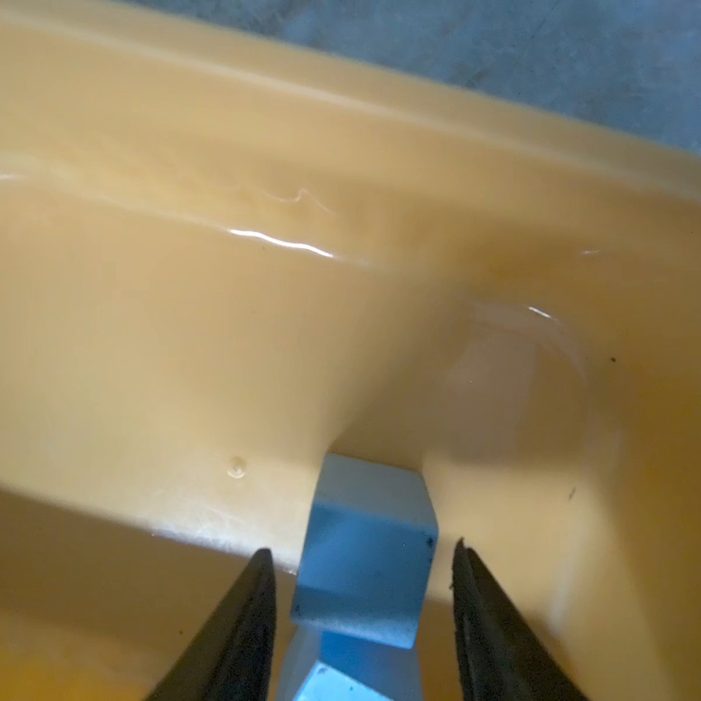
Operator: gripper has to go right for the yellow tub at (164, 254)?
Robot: No.
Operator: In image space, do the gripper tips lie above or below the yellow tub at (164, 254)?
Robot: The gripper tips appear below the yellow tub at (164, 254) in the picture.
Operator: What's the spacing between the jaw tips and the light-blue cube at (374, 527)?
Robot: 0.6 inches.
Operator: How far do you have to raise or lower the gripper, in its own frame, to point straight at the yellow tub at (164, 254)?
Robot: 2.3 inches up in the wrist view.
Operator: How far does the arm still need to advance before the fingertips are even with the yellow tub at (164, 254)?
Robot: Close to 2.1 inches.
